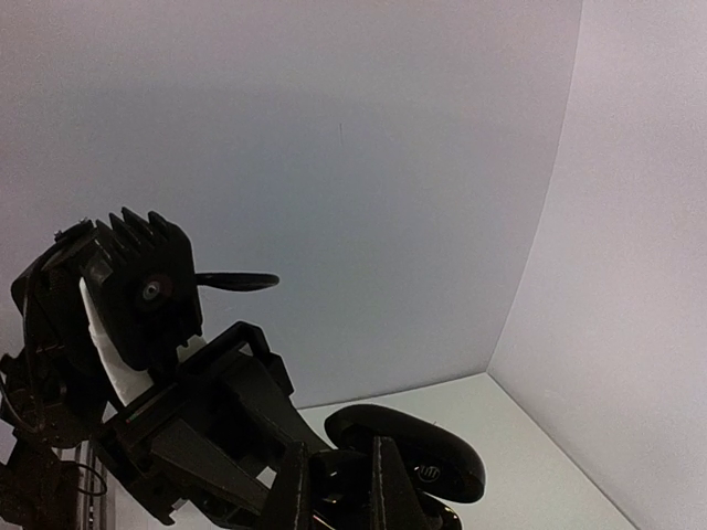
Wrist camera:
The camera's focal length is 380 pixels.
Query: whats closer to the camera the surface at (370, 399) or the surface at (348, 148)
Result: The surface at (348, 148).
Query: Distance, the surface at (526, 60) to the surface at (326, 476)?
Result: 0.607m.
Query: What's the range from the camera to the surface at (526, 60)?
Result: 0.479m.
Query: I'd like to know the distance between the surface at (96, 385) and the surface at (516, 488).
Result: 0.575m.
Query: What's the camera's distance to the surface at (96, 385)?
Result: 0.200m.
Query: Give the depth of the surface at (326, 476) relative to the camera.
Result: 0.089m.
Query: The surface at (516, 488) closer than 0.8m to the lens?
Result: Yes.
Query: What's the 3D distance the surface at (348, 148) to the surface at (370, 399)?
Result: 0.431m.
